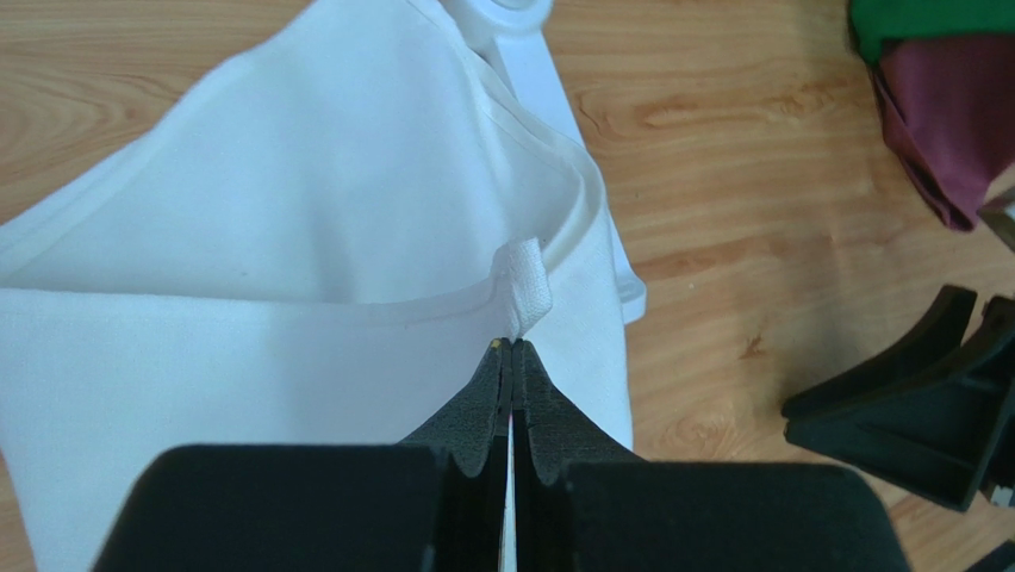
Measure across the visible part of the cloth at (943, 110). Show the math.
True size ≈ 14.1 cm
Opposite edges: (943, 38), (943, 222)
Apparent size = 222 - 38 = 184 px
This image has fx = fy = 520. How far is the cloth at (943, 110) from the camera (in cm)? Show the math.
Distance = focal length * true size / apparent size = 520 * 14.1 / 184 = 39.8 cm
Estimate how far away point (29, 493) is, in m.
0.183
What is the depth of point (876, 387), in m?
0.303
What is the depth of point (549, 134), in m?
0.253
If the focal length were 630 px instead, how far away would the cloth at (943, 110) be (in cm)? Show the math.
Distance = focal length * true size / apparent size = 630 * 14.1 / 184 = 48.3 cm
